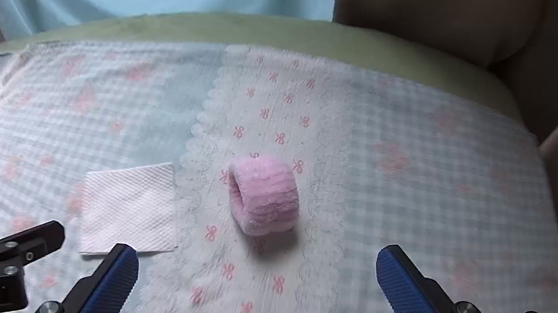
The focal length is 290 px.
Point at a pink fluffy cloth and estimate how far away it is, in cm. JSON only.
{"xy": [263, 190], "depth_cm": 22.8}
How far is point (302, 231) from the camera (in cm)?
26.1
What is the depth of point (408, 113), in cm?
32.4
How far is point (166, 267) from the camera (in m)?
0.25
